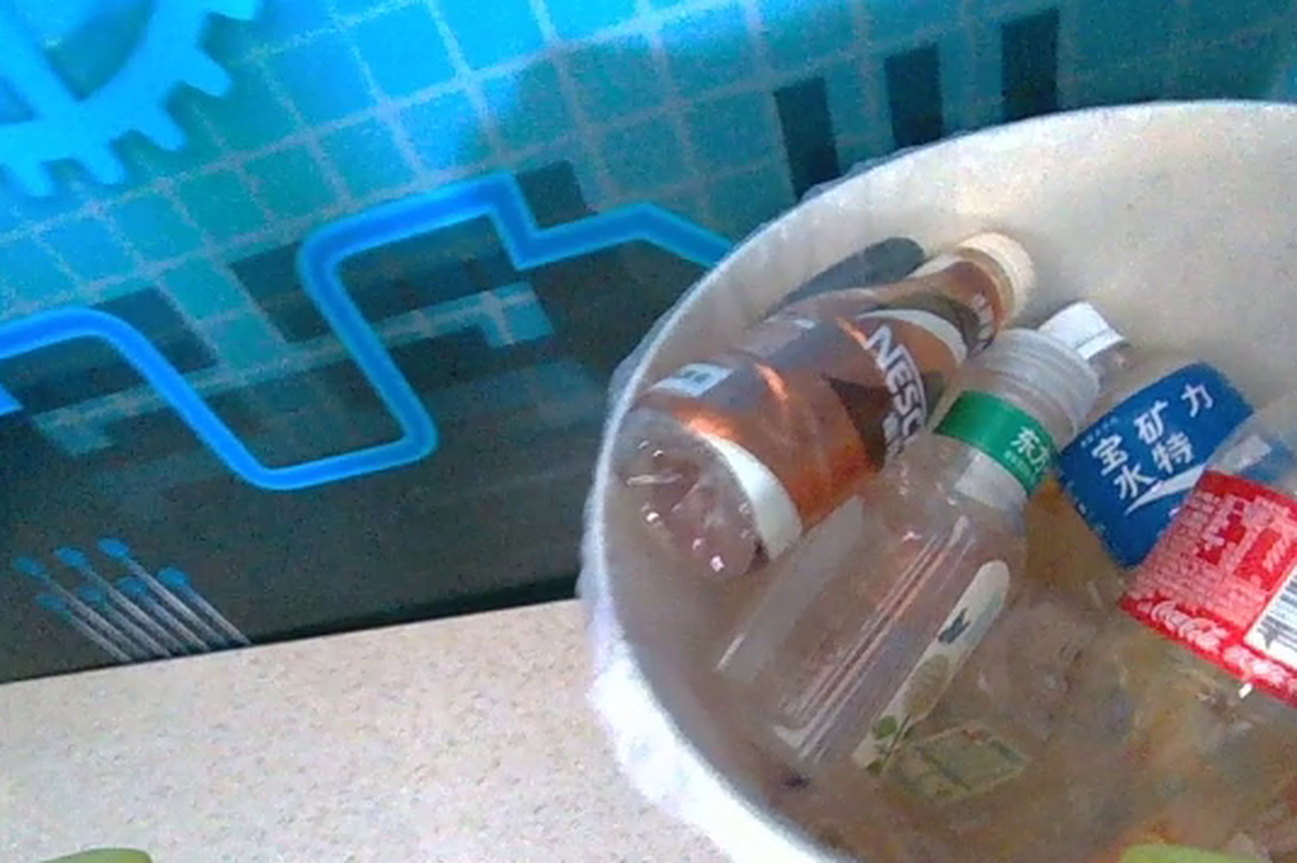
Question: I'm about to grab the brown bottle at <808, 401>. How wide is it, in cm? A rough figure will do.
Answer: Somewhere near 5 cm.

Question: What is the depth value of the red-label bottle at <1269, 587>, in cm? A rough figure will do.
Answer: I'd say 24 cm.

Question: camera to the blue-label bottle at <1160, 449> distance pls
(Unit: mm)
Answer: 304 mm.

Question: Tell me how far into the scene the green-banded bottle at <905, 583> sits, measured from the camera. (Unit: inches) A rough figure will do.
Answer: The green-banded bottle at <905, 583> sits about 11 in away.

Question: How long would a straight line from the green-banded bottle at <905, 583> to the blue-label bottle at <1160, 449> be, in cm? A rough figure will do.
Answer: I get 10 cm.

